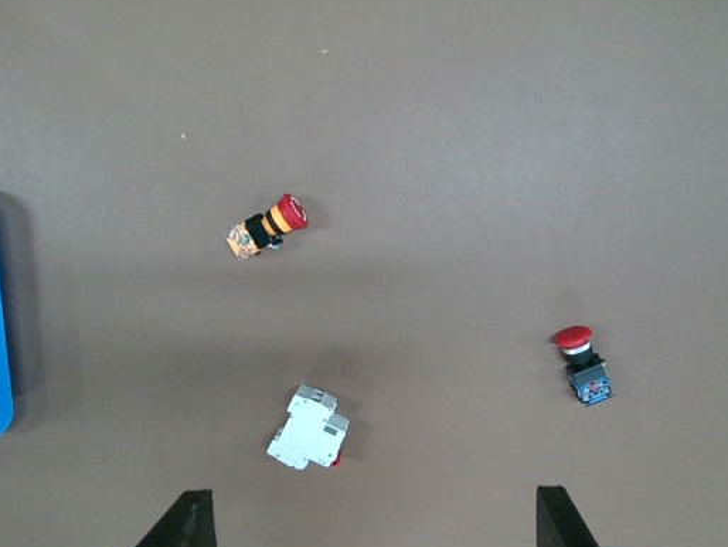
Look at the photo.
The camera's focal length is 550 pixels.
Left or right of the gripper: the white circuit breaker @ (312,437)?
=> Left.
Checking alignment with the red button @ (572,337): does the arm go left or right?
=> Right.
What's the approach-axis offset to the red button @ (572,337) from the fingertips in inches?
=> 15.2 inches.
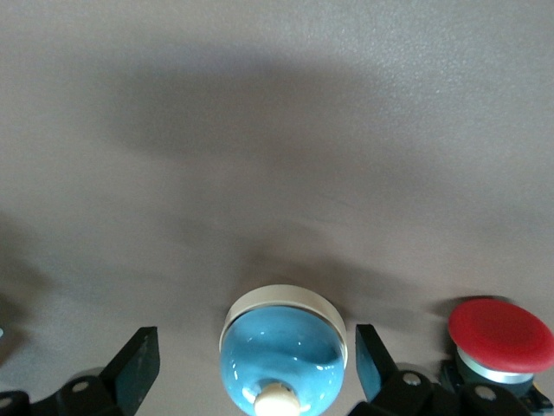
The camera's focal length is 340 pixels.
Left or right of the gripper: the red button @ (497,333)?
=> Right.
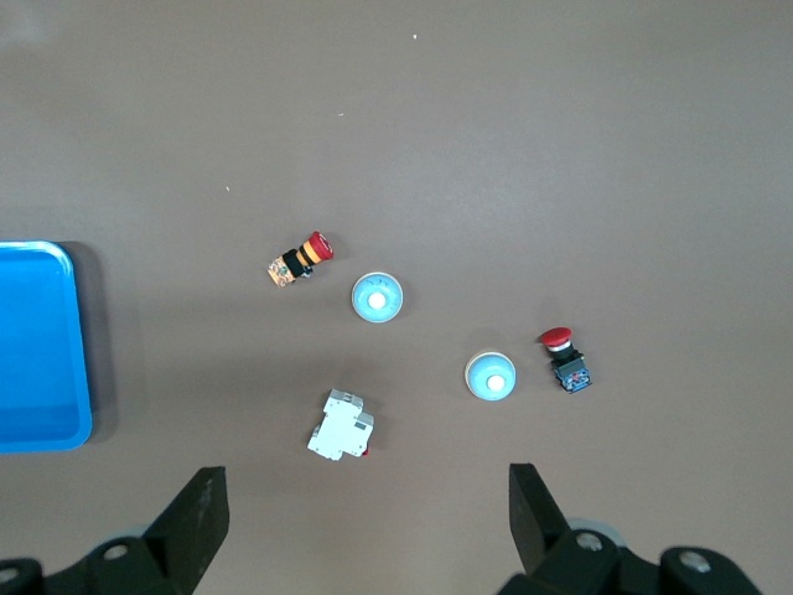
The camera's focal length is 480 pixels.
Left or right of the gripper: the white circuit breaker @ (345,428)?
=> Left.
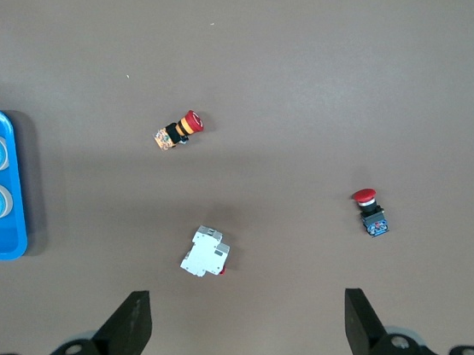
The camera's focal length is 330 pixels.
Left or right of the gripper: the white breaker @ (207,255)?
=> Left.
